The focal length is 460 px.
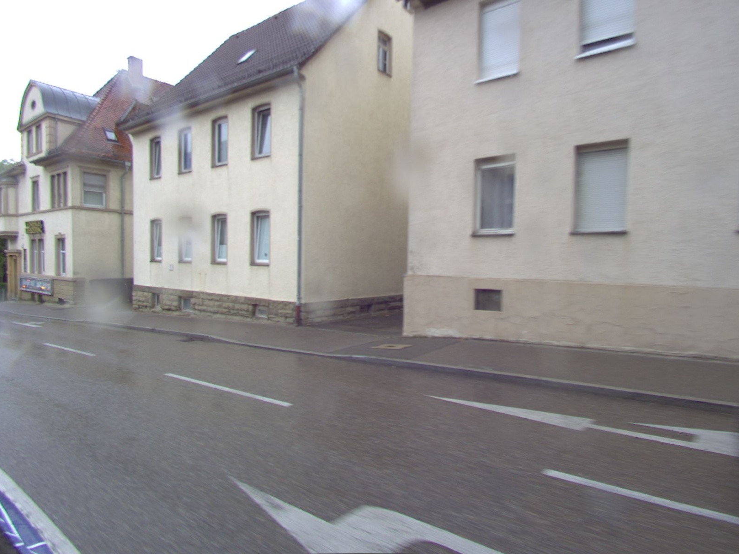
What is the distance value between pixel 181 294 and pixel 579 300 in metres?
13.3

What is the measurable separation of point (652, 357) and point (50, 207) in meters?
28.0

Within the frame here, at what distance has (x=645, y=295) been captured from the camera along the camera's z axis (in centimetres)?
745

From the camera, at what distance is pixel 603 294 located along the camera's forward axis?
7.82 metres

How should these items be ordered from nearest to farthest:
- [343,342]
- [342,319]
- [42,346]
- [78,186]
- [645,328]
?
1. [645,328]
2. [343,342]
3. [42,346]
4. [342,319]
5. [78,186]

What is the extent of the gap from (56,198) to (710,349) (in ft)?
92.3

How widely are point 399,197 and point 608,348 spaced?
31.0 feet

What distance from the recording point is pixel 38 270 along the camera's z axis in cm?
2623

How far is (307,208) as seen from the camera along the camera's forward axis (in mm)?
12470

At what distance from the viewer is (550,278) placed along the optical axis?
839cm

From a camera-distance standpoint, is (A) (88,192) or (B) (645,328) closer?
(B) (645,328)

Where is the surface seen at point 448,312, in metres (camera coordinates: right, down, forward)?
(1.65, 0.73, 9.70)

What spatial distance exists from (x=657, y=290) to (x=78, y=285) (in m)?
24.8

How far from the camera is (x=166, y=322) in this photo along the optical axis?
14.9 metres

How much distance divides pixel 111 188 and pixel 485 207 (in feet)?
72.0

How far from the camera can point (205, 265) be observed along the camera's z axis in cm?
1544

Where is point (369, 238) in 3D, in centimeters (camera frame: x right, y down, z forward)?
(-1, -117, 1461)

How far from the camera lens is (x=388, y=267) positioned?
15.5m

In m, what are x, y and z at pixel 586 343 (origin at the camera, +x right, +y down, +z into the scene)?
(3.75, 1.12, 8.01)

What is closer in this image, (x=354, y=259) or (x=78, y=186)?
(x=354, y=259)

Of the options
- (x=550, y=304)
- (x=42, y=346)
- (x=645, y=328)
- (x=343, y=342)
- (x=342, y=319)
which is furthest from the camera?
(x=342, y=319)

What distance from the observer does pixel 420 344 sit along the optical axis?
9815 mm

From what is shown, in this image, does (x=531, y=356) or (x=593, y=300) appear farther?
(x=531, y=356)
